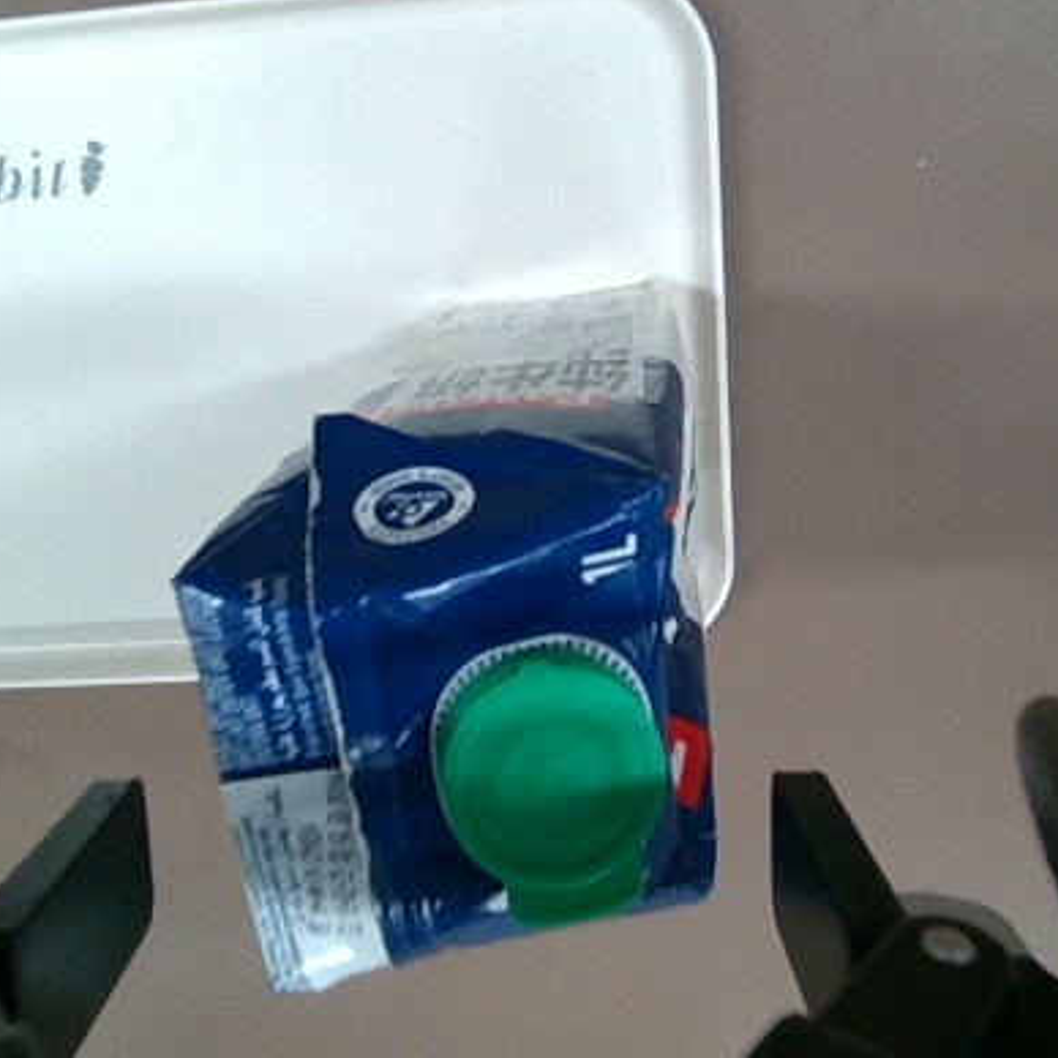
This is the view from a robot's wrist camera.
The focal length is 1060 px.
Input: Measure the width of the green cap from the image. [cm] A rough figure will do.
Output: 3 cm
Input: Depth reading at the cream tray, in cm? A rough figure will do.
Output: 33 cm
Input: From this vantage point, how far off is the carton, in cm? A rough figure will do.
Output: 14 cm
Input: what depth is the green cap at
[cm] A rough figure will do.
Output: 14 cm
